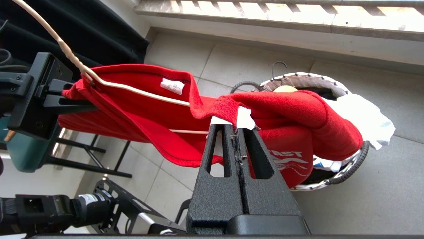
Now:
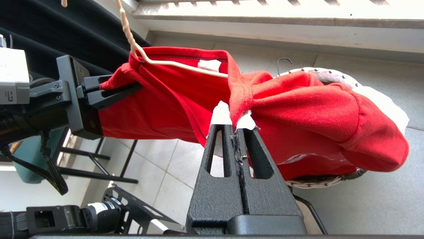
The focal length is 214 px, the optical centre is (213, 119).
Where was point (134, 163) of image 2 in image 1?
[129, 157]
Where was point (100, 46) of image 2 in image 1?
[99, 41]
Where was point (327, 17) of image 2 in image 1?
[323, 24]
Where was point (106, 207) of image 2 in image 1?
[96, 199]
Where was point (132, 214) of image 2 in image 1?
[121, 207]
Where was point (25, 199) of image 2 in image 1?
[20, 186]
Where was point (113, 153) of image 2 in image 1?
[109, 147]
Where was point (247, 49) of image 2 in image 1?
[246, 51]
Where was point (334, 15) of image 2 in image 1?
[330, 22]
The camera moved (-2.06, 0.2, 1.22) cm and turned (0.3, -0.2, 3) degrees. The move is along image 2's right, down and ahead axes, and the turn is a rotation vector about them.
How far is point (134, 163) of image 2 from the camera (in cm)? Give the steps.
In image 1: (129, 157)
Lens distortion: small
With the camera's turn undone = (129, 157) rotated by (-0.3, 0.2, -3) degrees = (132, 162)
Parallax in x = 132 - 134 = -2 px, too small to triangulate
Depth: about 149.9 cm
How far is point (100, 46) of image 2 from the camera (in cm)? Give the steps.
In image 1: (99, 41)
Lens distortion: small
With the camera's turn undone = (99, 41) rotated by (-0.3, 0.2, -3) degrees = (96, 48)
Parallax in x = 96 - 100 = -4 px, too small to triangulate
Depth: about 65.1 cm
